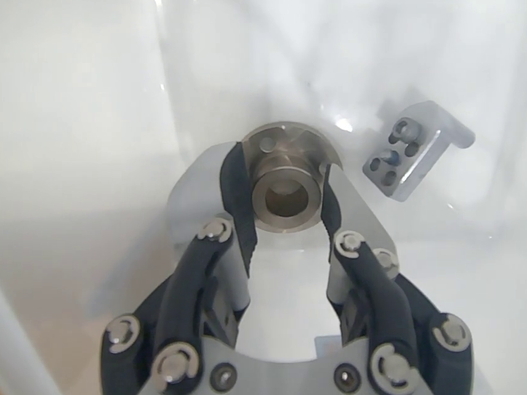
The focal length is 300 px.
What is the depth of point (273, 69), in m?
0.13
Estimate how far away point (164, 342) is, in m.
0.07
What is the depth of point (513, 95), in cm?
13.8
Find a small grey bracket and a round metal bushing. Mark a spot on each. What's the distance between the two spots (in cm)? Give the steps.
Small grey bracket: at (422, 133), depth: about 12.5 cm
Round metal bushing: at (288, 156), depth: about 13.1 cm
Difference in the image plane: about 5.8 cm
Depth difference = 13.1 - 12.5 = 0.6 cm
Straight-line distance = sqrt(difference in the image plane^2 + depth difference^2) = sqrt(5.8^2 + 0.6^2) = 5.8 cm
